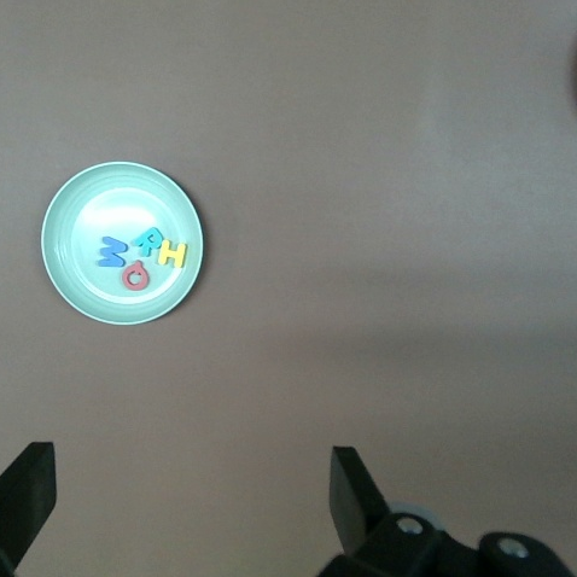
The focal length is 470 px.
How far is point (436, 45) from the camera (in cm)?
55.9
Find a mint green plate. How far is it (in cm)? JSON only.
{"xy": [121, 227], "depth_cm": 59.2}
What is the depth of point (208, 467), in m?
0.64
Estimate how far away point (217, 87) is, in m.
0.57
